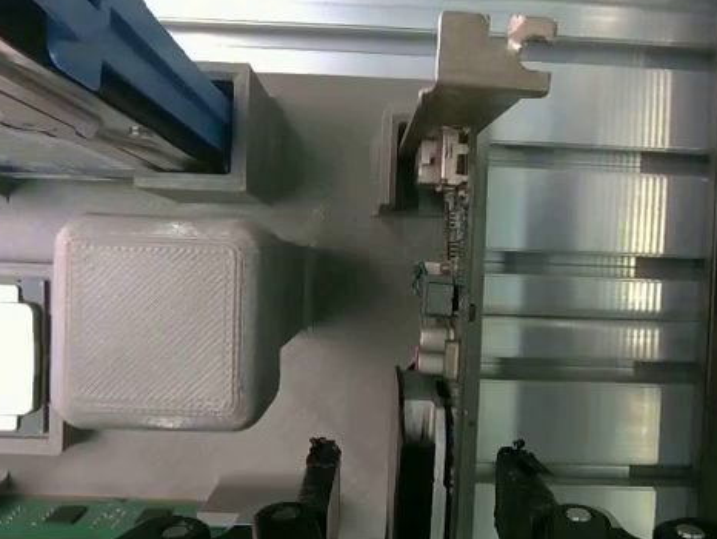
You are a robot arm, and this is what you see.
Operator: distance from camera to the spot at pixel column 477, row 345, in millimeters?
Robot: 220 mm
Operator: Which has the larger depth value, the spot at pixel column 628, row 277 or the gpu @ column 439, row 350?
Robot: The spot at pixel column 628, row 277
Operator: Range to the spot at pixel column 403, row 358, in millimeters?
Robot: 221 mm
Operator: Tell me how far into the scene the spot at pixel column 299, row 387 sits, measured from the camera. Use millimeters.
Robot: 222 mm
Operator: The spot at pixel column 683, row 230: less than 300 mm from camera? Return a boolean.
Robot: True
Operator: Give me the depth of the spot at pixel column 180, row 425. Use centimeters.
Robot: 8.0 cm
